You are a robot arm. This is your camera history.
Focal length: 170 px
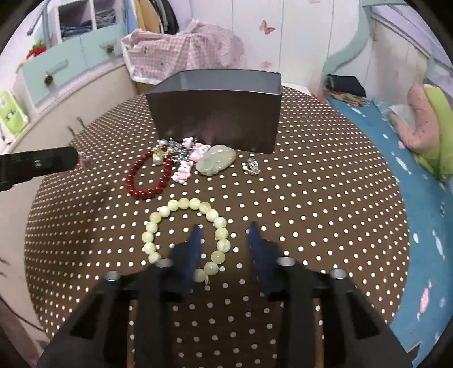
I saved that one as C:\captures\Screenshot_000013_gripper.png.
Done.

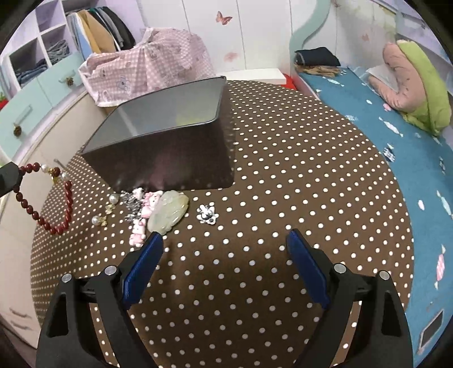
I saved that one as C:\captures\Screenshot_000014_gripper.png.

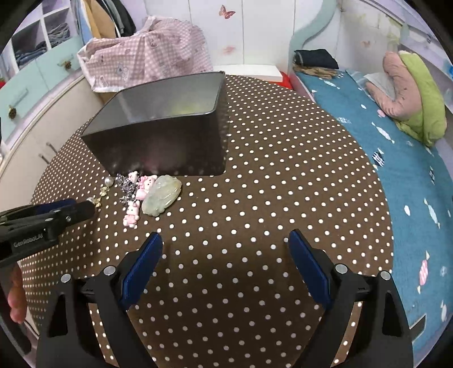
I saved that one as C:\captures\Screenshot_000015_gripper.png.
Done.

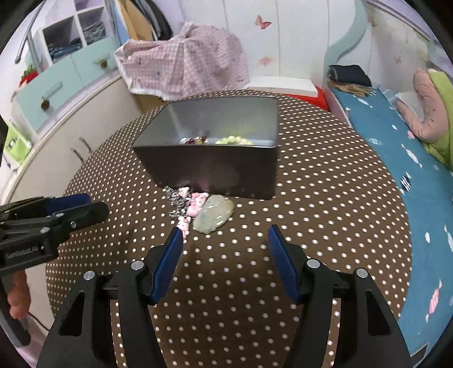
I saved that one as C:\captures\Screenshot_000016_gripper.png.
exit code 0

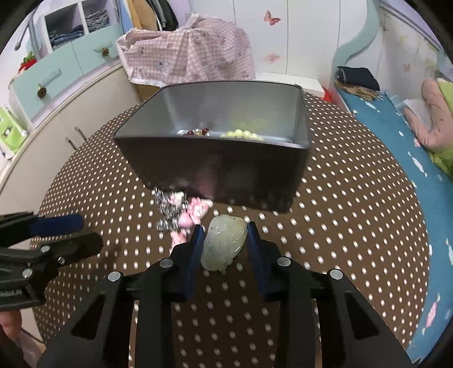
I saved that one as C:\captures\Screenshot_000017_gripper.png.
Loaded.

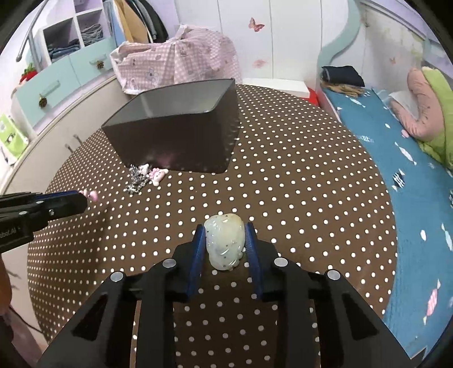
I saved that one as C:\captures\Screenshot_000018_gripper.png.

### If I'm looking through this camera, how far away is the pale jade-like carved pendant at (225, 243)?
11 centimetres.

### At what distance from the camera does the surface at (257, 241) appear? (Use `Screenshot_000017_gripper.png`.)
10 centimetres.

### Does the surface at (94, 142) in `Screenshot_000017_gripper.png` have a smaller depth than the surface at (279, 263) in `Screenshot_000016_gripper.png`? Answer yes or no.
No.

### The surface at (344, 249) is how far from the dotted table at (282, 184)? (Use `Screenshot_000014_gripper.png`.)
8 centimetres.

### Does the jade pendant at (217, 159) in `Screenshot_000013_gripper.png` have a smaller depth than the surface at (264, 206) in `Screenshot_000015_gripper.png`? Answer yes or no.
No.

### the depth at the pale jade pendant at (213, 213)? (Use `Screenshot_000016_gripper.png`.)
17 centimetres.

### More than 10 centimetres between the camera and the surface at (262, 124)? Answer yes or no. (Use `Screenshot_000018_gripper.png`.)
Yes.

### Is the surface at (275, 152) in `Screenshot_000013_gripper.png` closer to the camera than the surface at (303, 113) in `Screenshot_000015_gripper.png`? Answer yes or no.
Yes.

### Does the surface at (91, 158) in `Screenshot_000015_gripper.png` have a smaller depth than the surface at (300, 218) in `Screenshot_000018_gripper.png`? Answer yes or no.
No.

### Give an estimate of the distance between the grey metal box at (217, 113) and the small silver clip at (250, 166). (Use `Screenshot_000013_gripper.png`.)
6 centimetres.

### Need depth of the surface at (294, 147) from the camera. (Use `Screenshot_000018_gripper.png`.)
19 centimetres.

